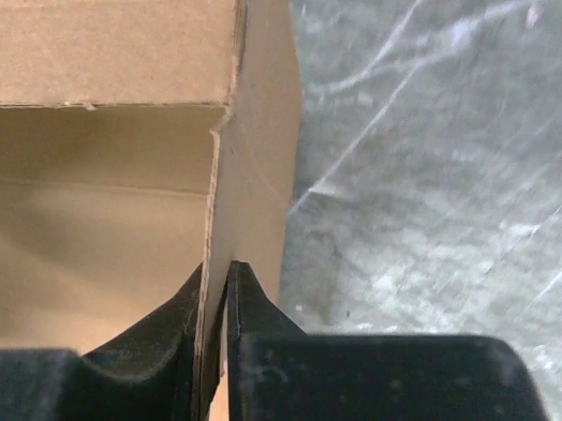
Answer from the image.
Operator: Does the end effector need a leftward or rightward shift to align with the box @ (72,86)? Reply in plain English.
Robot: Aligning the TCP with the box requires a shift to the left.
Operator: find the forward offset of the box from the fingertips along the gripper's axis
(in millimeters) Reply in plain English.
Robot: In the gripper's forward direction, the gap from the tips to the box measures 25 millimetres.
